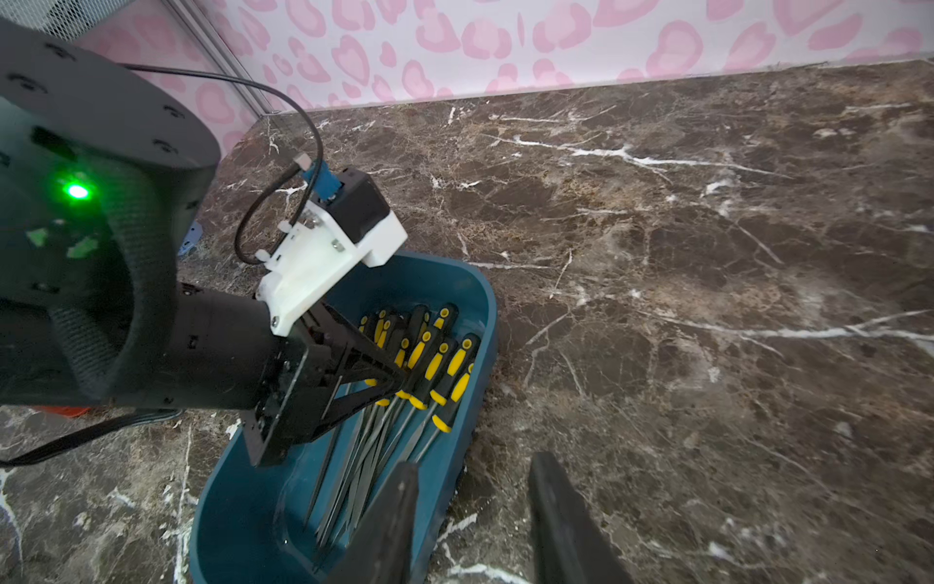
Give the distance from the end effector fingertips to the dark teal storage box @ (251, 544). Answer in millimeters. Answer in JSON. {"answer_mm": 238}
